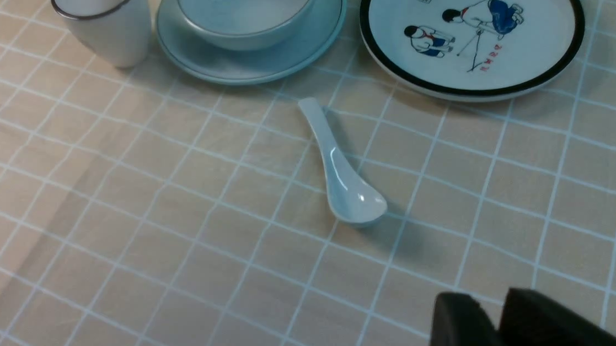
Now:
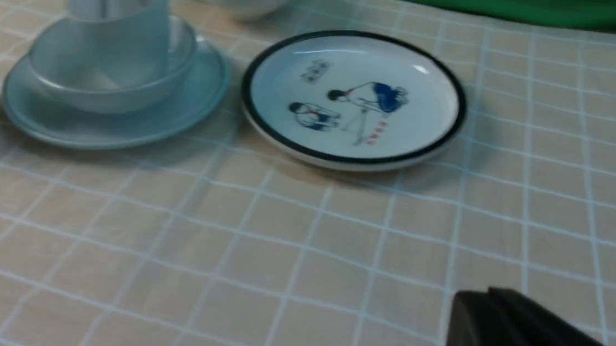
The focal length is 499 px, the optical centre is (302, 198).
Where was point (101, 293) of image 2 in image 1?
[261, 210]
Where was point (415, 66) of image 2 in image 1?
out of view
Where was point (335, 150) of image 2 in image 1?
[450, 78]
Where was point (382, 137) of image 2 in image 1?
[496, 62]
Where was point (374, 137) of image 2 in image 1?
[488, 62]
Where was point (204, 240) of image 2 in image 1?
[336, 167]
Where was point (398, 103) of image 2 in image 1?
[514, 22]
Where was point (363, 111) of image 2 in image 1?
[478, 32]
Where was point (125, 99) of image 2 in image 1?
[264, 39]
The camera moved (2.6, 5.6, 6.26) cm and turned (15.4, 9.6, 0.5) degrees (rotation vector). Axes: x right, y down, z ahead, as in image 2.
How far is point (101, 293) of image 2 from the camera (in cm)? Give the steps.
Match in image 1: (261, 210)
Lens distortion: small
Without the rotation = (261, 210) rotated by (-15.4, -9.6, -0.5) degrees = (171, 352)
Shift in x = 171 − 101 = 70 px
Pixels from centre = 171 − 302 = -131 px
Depth = (focal length × move right − pixels from centre × move ahead) / shift = (499 × 2.6 − (-131) × 6.26) / 70 = (1297.4 − (-820.06)) / 70 = 2117.46 / 70 = 30.2 cm
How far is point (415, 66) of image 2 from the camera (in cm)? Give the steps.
Match in image 1: out of view, so can't triangulate
Depth by eye ≈ 48.1 cm
